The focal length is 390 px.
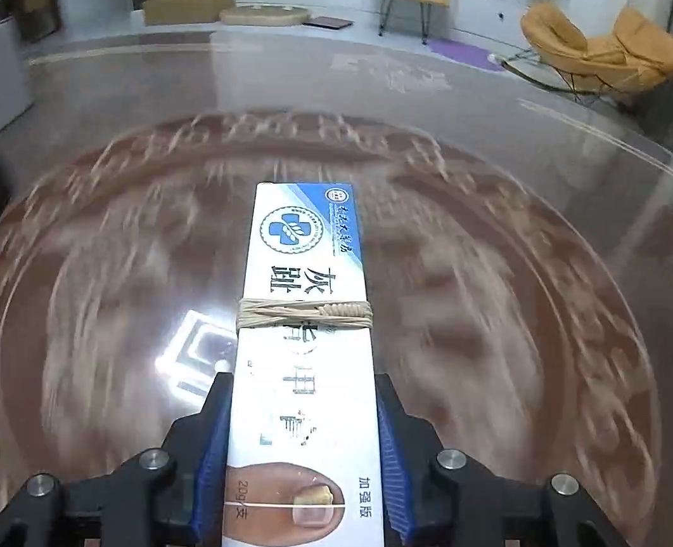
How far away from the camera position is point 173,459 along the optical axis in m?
0.069

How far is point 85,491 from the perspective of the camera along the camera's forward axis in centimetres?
5.9

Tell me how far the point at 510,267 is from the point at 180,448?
0.477 ft

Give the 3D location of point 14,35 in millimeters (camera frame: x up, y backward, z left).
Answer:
(237, -224, 300)

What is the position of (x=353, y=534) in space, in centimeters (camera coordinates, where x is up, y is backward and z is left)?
(-6.0, -7.6, -0.5)

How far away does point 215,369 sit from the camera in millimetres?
121

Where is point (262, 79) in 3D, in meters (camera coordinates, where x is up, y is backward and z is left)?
(0.153, -0.275, 0.055)

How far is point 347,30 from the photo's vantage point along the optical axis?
2133mm

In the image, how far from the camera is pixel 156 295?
0.138m

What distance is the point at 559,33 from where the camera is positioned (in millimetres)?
1370

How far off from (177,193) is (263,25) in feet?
8.199

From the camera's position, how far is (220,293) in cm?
14.1

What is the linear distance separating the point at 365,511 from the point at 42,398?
11.6cm

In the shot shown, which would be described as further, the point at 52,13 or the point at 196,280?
the point at 52,13

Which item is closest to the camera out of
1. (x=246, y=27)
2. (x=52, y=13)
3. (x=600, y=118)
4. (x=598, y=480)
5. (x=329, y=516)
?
(x=329, y=516)

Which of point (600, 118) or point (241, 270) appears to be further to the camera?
point (600, 118)

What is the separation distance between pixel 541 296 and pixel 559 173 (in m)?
0.115

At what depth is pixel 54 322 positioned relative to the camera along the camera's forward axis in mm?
126

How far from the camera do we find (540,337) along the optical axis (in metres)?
0.137

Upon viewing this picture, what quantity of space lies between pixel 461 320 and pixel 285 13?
8.736 feet

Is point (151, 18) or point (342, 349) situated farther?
point (151, 18)

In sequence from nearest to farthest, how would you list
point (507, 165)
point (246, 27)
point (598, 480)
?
point (598, 480) < point (507, 165) < point (246, 27)

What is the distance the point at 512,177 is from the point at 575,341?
10.8 centimetres
